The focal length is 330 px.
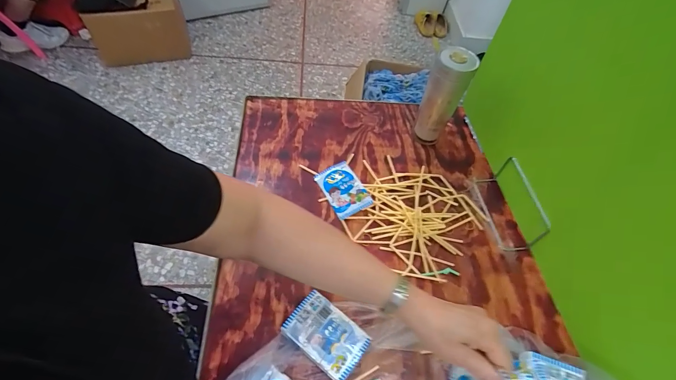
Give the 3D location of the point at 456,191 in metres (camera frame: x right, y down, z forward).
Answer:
(0.225, 0.003, 0.623)

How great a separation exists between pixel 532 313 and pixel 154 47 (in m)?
1.98

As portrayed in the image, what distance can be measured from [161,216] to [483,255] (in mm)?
494

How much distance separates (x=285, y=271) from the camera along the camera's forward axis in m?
0.38

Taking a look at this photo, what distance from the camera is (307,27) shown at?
2036 millimetres

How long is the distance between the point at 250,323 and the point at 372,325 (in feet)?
0.57

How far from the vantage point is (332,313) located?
18.09 inches

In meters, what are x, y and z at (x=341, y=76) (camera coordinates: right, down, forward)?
(0.018, -0.611, 1.780)

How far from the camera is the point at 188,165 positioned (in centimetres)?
32.0

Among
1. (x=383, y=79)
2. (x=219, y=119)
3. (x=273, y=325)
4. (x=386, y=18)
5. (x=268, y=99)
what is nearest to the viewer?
(x=273, y=325)

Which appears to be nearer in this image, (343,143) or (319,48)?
(343,143)

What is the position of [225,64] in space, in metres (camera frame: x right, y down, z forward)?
(-0.596, -0.665, 1.769)

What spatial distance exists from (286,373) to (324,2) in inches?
90.26

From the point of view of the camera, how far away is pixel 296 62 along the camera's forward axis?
179.9 centimetres

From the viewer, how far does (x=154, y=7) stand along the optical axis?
5.194 ft

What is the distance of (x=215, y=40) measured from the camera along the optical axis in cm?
189.6

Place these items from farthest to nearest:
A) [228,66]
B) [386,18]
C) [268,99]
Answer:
[386,18]
[228,66]
[268,99]

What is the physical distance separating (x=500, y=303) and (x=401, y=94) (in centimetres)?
72.3

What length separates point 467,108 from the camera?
0.73m

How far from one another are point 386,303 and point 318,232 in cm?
11.0

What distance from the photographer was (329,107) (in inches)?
28.80

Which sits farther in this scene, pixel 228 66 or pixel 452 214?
pixel 228 66

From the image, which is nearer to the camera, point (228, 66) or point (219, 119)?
point (219, 119)
